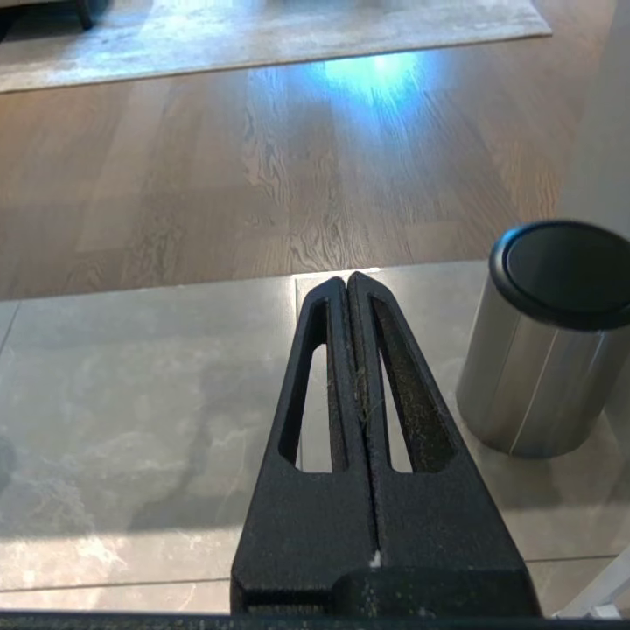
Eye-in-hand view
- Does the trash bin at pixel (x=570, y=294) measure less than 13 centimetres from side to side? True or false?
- False
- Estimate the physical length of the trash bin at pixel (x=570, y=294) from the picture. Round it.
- Approx. 36 centimetres
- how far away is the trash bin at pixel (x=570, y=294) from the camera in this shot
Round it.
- Approx. 69 centimetres
